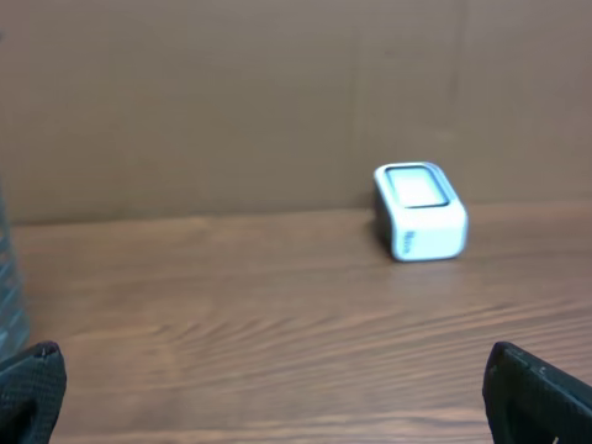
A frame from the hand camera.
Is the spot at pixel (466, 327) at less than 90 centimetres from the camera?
yes
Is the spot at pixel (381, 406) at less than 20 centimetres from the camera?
no
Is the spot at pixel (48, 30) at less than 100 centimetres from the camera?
yes
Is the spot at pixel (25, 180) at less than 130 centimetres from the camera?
yes
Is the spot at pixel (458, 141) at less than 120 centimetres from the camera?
yes
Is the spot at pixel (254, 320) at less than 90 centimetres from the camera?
yes
